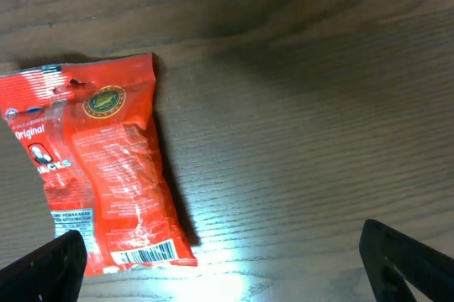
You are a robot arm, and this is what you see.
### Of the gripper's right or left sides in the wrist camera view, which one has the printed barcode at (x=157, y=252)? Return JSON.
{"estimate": "left"}

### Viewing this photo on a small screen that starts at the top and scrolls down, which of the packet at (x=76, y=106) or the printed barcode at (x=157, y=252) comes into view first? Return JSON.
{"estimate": "the packet"}

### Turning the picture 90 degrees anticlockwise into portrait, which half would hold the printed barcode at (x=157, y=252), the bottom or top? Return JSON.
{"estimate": "bottom"}

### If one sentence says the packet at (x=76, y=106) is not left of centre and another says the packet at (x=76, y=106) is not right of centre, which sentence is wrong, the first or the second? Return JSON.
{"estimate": "the first"}

